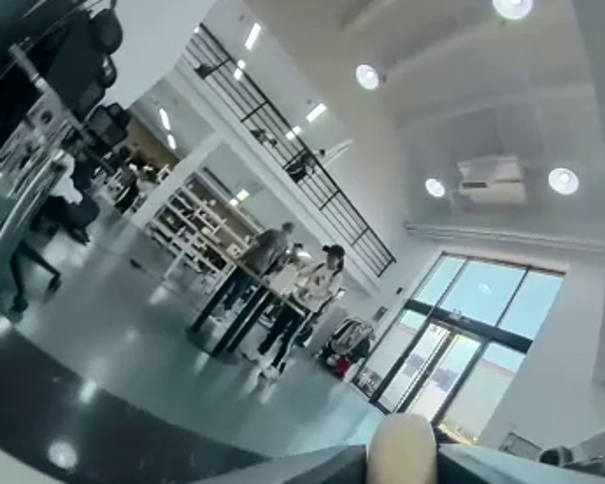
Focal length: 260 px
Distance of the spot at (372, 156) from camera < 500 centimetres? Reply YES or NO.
NO.
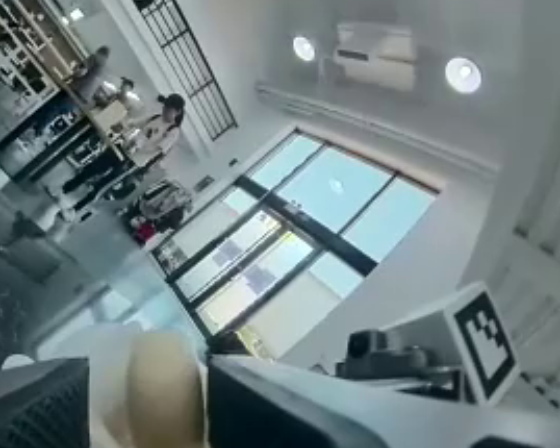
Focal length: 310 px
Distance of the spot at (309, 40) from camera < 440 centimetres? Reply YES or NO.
NO.
